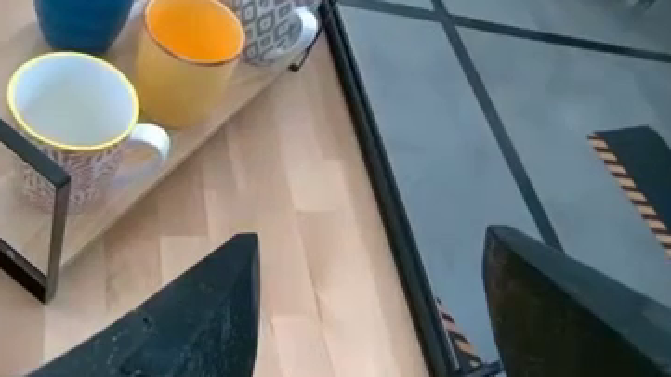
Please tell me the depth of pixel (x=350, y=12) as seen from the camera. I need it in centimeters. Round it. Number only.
216
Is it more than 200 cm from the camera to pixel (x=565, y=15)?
yes
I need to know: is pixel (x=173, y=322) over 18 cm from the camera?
no
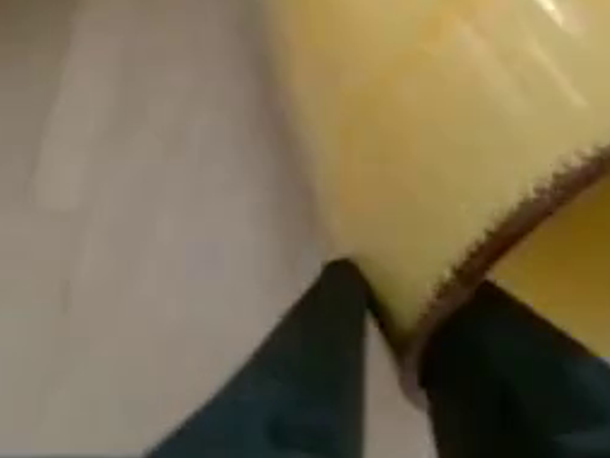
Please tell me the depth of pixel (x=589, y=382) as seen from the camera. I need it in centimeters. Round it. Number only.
7
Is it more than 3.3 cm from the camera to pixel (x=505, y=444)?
yes
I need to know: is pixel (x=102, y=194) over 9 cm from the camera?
yes
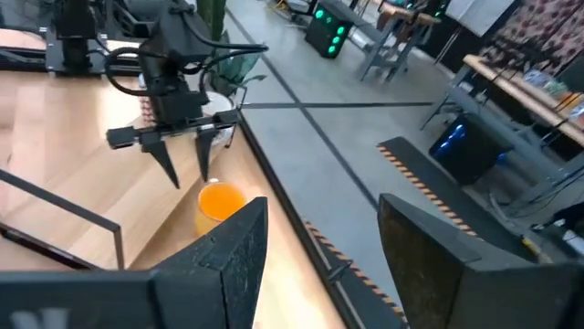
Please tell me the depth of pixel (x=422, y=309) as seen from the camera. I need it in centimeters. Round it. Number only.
8
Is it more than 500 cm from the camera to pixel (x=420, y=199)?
no
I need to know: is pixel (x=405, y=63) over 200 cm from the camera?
yes
